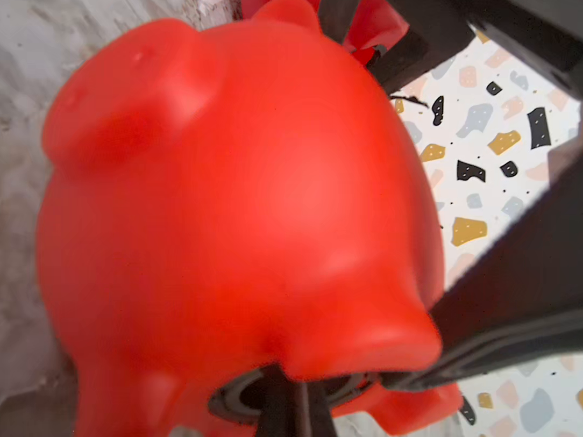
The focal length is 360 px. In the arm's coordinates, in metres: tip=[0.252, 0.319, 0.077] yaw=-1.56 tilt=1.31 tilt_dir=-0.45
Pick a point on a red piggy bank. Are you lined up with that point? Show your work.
Red piggy bank: pixel (239, 240)
Spot straight below the gripper: (297, 380)
Offset right in the image: about -0.050 m
Offset up in the image: about 0.014 m
Image right, in the arm's axes = (cos(yaw), sin(yaw)) = (cos(-1.56), sin(-1.56)) = (0.011, -1.000)
Image up, in the arm's axes = (-sin(yaw), cos(yaw)) = (1.000, 0.011)
Move = offset right * image right + offset up * image up = -0.050 * (0.011, -1.000) + 0.014 * (1.000, 0.011) = (0.013, 0.050) m
New position = tip + move = (0.252, 0.319) + (0.013, 0.050) = (0.265, 0.369) m
Length of the move = sqrt(0.013^2 + 0.050^2) = 0.052 m
Lined up (within 0.02 m)? 0.052 >= 0.02, so no
